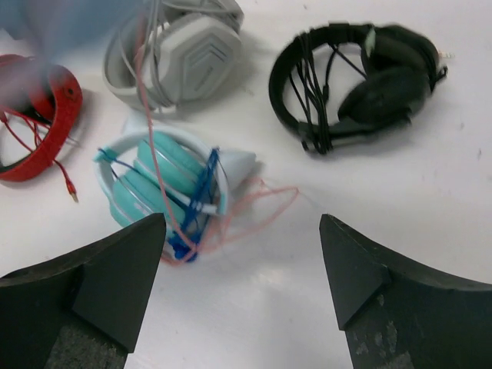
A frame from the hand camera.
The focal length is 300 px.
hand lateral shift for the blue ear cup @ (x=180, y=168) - 0.070 m to the left
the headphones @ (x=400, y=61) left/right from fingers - 0.156 m to the right
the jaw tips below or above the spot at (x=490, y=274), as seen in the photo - above
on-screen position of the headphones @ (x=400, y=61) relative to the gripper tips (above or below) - above
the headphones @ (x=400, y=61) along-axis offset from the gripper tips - 0.213 m
